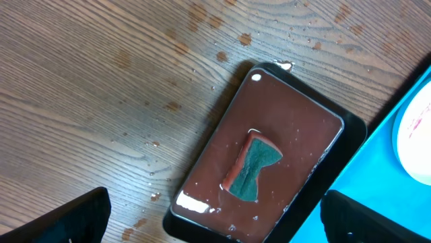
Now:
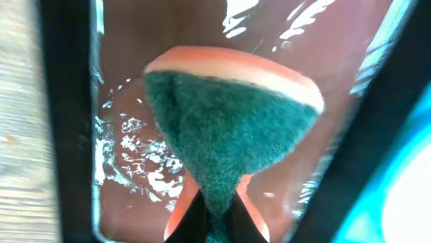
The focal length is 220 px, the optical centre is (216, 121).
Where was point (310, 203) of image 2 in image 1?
[282, 218]
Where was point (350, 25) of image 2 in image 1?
[315, 140]
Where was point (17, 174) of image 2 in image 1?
[148, 162]
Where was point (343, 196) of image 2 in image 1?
[298, 216]
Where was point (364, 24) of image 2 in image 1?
[320, 141]
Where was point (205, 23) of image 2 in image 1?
[263, 124]
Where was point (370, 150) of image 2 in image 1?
[314, 195]
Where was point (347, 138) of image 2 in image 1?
[305, 187]
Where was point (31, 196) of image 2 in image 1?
[147, 175]
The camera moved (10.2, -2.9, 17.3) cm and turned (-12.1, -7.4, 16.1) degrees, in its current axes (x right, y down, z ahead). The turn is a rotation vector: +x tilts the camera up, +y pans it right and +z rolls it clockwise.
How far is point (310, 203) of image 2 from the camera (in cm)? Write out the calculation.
Same point in image 1: (282, 218)
Lens distortion: small
With the camera's turn undone = (282, 218) rotated by (12.1, 7.4, -16.1) degrees = (327, 145)
Parallax in y = 145 - 203 = -58 px
Pixels from centre = 145 - 121 = 24 px
Depth = (focal length × move down - pixels from centre × move ahead) / parallax = (220 × (-2.9) - 24 × 17.3) / (-58) = (-638 - 415.2) / (-58) = -1053.2 / (-58) = 18.2 cm
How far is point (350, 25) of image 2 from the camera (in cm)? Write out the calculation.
Same point in image 1: (315, 140)
Lens distortion: small
With the camera's turn undone = (315, 140) rotated by (12.1, 7.4, -16.1) degrees = (348, 58)
Parallax in y = 58 - 25 = 33 px
Pixels from centre = 58 - 121 = -63 px
Depth = (focal length × move down - pixels from centre × move ahead) / parallax = (220 × (-2.9) - (-63) × 17.3) / 33 = (-638 - (-1089.9)) / 33 = 451.9 / 33 = 13.7 cm
